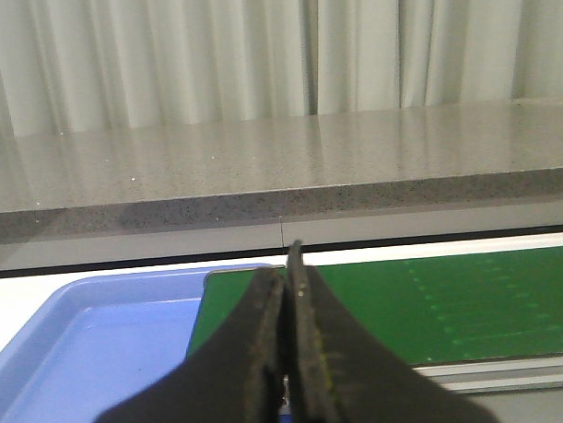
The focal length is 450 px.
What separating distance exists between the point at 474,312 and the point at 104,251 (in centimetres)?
46.4

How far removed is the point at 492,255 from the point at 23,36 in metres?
1.09

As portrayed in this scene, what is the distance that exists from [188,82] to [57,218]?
1.971 ft

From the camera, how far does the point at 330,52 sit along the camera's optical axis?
3.455 feet

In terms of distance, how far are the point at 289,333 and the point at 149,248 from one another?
0.54 meters

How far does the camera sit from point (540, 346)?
0.31 metres

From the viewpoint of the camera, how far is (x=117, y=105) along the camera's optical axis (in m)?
1.13

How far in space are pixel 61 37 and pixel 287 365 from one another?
3.800ft

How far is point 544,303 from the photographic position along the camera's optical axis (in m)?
0.36

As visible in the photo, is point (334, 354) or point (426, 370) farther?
point (426, 370)

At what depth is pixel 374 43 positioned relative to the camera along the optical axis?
1.04 meters

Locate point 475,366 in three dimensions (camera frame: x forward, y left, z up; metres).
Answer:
(0.305, -0.128, -0.101)

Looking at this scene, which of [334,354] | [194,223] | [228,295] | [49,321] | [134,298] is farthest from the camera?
[194,223]

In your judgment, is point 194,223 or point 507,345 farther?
point 194,223

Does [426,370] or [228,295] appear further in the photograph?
[228,295]

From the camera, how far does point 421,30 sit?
3.421 ft

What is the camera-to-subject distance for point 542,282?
384mm

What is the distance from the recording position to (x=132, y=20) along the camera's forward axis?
3.386 feet

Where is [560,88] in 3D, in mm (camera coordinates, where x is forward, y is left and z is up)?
(1105, -682, 302)

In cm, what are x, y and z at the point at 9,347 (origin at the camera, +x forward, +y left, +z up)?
(42.0, 24.5, -12.3)

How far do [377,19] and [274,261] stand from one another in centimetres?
68.5

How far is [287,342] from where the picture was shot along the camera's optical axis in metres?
0.11

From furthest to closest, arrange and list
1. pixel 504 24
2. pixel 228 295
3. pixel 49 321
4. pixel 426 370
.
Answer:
pixel 504 24 → pixel 49 321 → pixel 228 295 → pixel 426 370
